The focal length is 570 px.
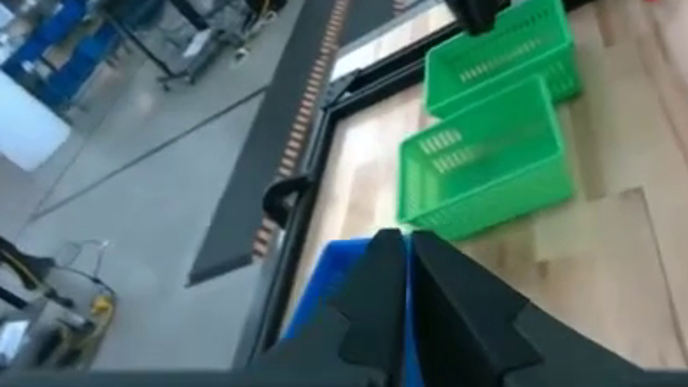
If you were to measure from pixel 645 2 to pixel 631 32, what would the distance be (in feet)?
0.144

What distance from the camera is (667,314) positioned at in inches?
14.09

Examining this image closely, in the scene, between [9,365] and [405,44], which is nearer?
[405,44]

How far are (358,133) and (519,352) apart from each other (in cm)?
68.9

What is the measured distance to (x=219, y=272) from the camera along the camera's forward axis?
2493 millimetres

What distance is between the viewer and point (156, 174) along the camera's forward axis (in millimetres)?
3758

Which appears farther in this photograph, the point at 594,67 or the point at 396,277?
the point at 594,67

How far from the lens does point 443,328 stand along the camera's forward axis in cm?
8.0

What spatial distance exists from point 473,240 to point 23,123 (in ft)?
17.799

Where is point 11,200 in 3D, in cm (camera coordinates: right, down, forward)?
(-316.5, 6.2, 543.6)

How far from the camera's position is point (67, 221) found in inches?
166.02

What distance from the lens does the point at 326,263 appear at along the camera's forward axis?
50.0cm

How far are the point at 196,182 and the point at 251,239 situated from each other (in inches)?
35.48

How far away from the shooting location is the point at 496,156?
54.7 cm

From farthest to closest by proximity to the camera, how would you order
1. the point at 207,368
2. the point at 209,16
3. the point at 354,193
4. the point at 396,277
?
1. the point at 209,16
2. the point at 207,368
3. the point at 354,193
4. the point at 396,277

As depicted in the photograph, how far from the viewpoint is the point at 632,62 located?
0.509 meters

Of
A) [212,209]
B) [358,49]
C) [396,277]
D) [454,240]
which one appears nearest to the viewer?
[396,277]

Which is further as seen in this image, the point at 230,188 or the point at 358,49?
the point at 230,188

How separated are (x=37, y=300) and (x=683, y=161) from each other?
3.469 metres

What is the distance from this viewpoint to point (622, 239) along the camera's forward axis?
410 mm

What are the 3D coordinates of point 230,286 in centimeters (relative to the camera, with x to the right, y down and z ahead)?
(-46.7, 37.8, 237.1)

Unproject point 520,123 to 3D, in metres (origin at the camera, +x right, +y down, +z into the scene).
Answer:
(0.169, -0.067, 0.535)

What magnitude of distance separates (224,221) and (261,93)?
3.525ft
